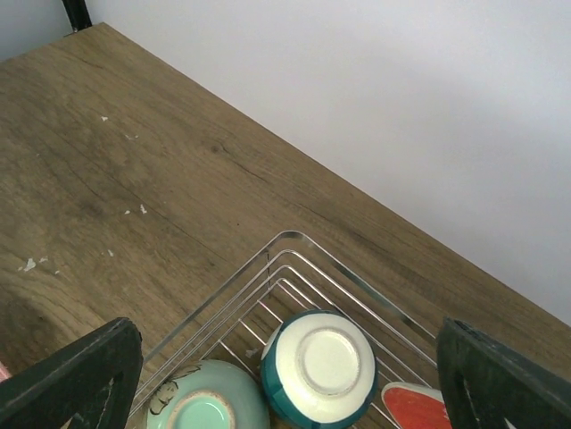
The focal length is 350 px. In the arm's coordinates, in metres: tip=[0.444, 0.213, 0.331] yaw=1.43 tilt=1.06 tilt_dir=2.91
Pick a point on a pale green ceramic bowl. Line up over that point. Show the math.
Pale green ceramic bowl: at (209, 393)
Spot straight below the gripper: (241, 419)
Offset right in the image ≈ -0.029 m
Offset up in the image ≈ 0.016 m
Image right, in the arm's axes = (cos(yaw), sin(yaw)) = (cos(1.43), sin(1.43)) = (0.140, 0.990)
Image up, in the arm's axes = (-sin(yaw), cos(yaw)) = (-0.990, 0.140)
Move = offset right * image right + offset up * image up = -0.029 * (0.140, 0.990) + 0.016 * (-0.990, 0.140) = (-0.020, -0.026) m
New position = tip + move = (0.444, 0.213) + (-0.020, -0.026) = (0.424, 0.187) m
Distance to move = sqrt((-0.020)^2 + (-0.026)^2) = 0.033 m
Already lined up (within 0.02 m)? 0.033 >= 0.02, so no
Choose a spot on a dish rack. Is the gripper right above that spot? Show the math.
Dish rack: at (292, 277)
Spot straight below the gripper: (241, 419)
Offset right in the image ≈ 0.056 m
Offset up in the image ≈ 0.163 m
Image right, in the arm's axes = (cos(yaw), sin(yaw)) = (cos(1.43), sin(1.43)) = (0.140, 0.990)
Image up, in the arm's axes = (-sin(yaw), cos(yaw)) = (-0.990, 0.140)
Move = offset right * image right + offset up * image up = 0.056 * (0.140, 0.990) + 0.163 * (-0.990, 0.140) = (-0.154, 0.078) m
New position = tip + move = (0.444, 0.213) + (-0.154, 0.078) = (0.290, 0.291) m
Distance to move = sqrt((-0.154)^2 + 0.078^2) = 0.173 m
Lined up (within 0.02 m)? 0.173 >= 0.02, so no
